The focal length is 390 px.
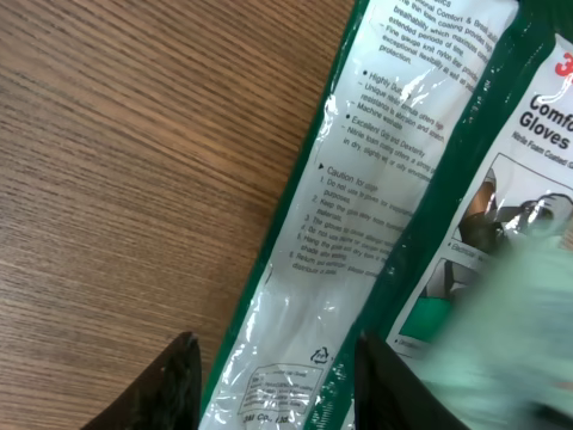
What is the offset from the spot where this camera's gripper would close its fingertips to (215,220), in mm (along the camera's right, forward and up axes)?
(-24, 49, 32)

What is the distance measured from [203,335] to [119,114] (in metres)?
0.09

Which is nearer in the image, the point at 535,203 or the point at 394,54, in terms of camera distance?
the point at 394,54

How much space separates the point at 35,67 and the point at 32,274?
69 mm

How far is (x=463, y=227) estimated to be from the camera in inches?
6.26

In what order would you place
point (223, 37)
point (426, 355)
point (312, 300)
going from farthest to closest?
point (426, 355)
point (312, 300)
point (223, 37)

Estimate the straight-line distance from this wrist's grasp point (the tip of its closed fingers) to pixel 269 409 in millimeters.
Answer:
78

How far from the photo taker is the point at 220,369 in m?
0.14

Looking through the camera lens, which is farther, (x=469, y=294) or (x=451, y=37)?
(x=469, y=294)

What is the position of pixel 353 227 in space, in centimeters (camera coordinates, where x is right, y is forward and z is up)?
(2.5, 14.5, -0.5)

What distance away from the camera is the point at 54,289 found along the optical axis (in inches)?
5.35

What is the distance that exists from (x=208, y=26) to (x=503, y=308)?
0.516 feet

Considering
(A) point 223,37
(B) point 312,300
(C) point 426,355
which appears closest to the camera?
(A) point 223,37

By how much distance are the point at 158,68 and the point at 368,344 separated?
4.15 inches

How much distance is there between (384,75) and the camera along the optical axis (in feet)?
0.43

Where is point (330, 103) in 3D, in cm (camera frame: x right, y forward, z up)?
(1.4, 12.9, 3.7)

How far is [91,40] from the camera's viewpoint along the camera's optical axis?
0.12 m

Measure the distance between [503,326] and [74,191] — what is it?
0.17m

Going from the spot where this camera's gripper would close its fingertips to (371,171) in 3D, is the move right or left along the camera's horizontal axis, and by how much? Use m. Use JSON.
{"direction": "right", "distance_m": 0.033}

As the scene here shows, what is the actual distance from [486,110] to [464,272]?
0.07 metres

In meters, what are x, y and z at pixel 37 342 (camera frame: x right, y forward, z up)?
(-0.092, 0.140, -0.047)

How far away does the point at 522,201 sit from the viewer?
0.524ft

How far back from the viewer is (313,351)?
15.7 cm

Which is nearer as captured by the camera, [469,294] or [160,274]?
[160,274]

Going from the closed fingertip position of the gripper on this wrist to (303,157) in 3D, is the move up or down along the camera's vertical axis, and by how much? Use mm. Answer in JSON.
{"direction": "up", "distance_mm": 54}

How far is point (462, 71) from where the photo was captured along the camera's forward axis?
0.456ft

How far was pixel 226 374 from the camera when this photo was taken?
0.478 ft
